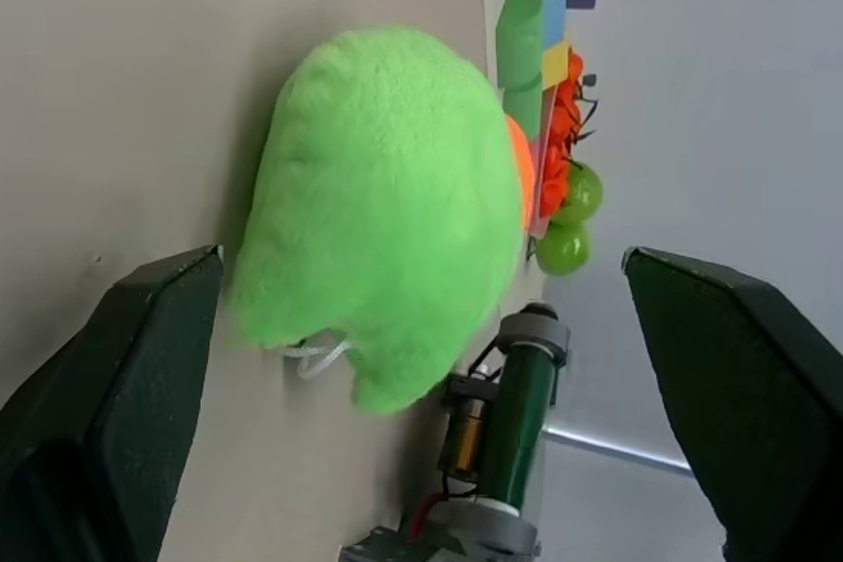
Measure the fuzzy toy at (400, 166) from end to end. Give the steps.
True size ≈ 8.4 cm
Opposite edges: (349, 360), (434, 39)
Apparent size = √((434 - 349)² + (360 - 39)²) = 332 px
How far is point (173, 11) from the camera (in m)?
0.11
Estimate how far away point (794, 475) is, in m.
0.07
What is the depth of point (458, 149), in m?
0.14
